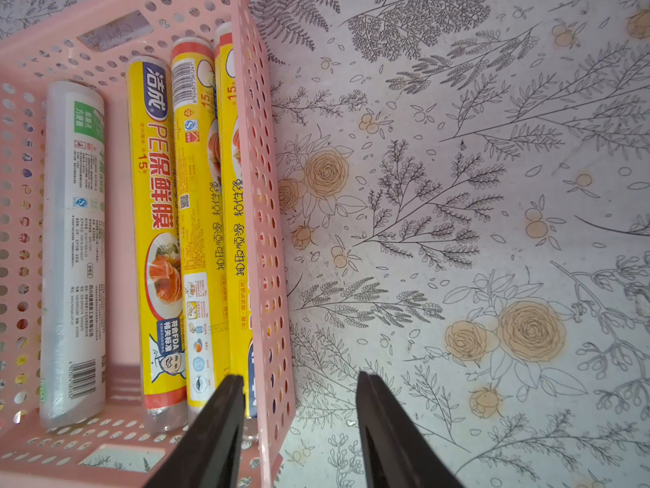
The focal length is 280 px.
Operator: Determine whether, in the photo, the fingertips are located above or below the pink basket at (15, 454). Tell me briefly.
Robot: The fingertips appear above the pink basket at (15, 454) in the photo.
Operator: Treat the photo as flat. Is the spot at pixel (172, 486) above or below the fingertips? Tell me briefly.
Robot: In the photo, the spot at pixel (172, 486) is below the fingertips.
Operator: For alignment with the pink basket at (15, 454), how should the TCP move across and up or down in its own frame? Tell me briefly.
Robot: Go 22.5 cm left and 15.5 cm down.
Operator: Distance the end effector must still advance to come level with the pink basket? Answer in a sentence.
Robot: The approach depth from the fingertips to the pink basket is about 6.1 cm.
